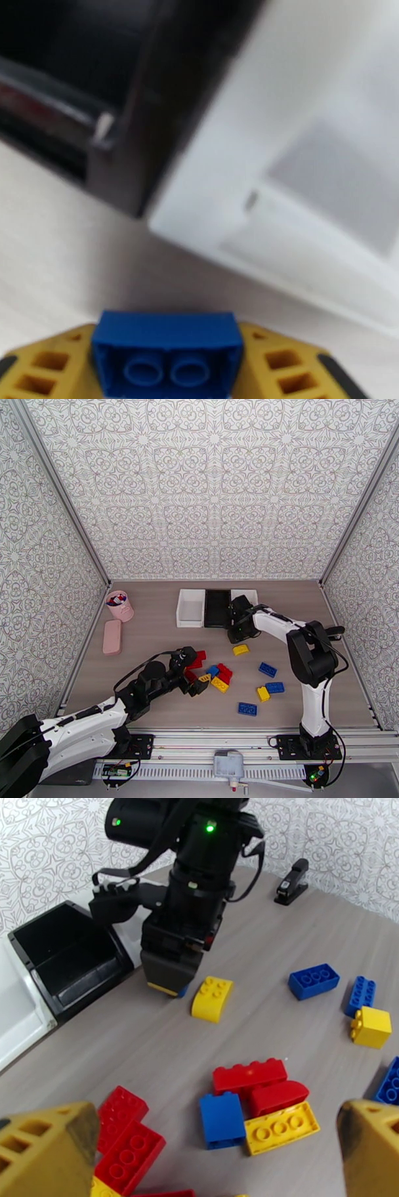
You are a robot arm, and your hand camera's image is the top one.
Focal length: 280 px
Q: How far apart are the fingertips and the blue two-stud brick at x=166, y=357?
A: 0.3in
